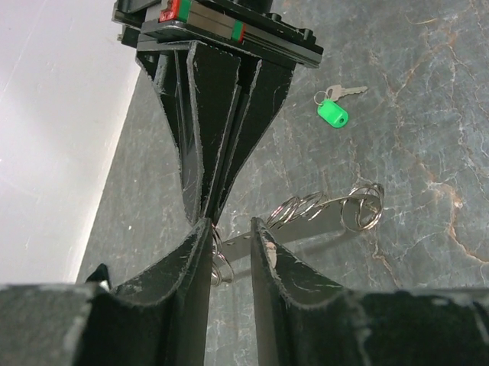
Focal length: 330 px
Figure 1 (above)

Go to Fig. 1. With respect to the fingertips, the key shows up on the right side of the frame.
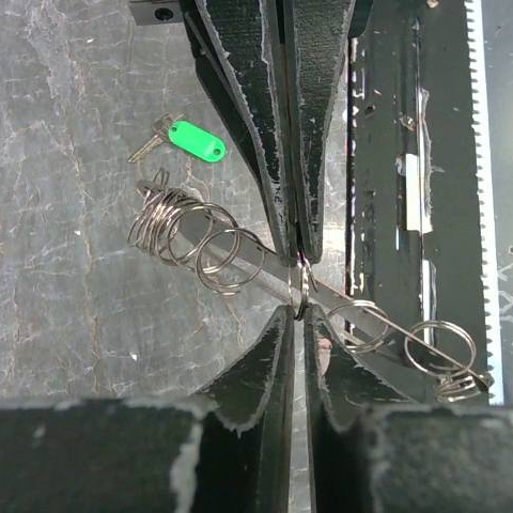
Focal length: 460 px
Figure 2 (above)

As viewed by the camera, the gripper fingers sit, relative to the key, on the right.
